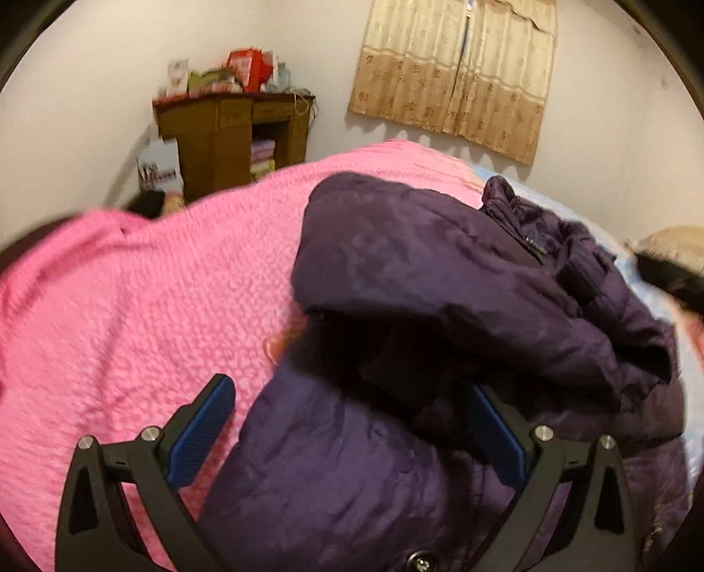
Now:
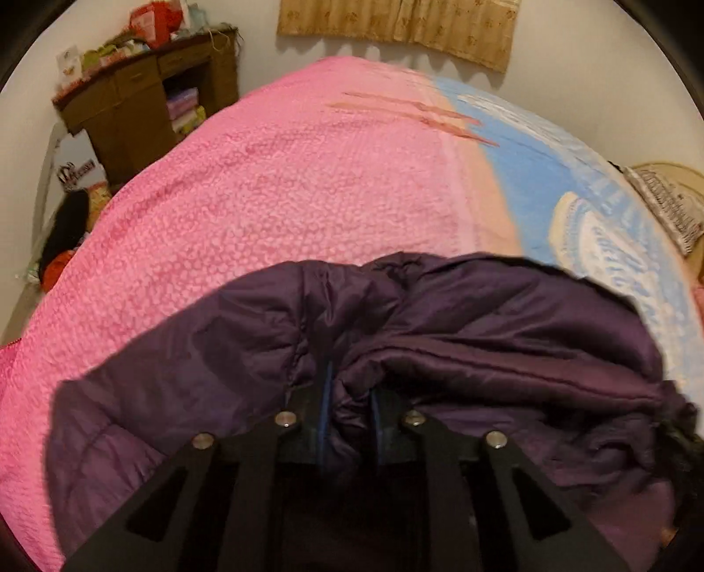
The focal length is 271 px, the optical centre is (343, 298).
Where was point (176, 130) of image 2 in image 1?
[252, 172]
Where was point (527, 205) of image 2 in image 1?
hidden
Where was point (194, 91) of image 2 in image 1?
[272, 143]
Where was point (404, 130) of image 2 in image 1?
[448, 187]
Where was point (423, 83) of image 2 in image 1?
[464, 168]
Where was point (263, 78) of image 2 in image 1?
[333, 149]
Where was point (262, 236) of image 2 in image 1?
hidden
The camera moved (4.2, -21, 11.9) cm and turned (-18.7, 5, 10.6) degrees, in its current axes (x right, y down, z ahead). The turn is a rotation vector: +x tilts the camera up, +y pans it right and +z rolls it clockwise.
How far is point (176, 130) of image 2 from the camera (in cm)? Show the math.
Match in image 1: (252, 172)
Lens distortion: too large to triangulate
Depth by eye ~ 107.7 cm
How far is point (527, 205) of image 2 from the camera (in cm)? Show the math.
Match in image 1: hidden, so can't triangulate
Depth by eye ~ 27.1 cm
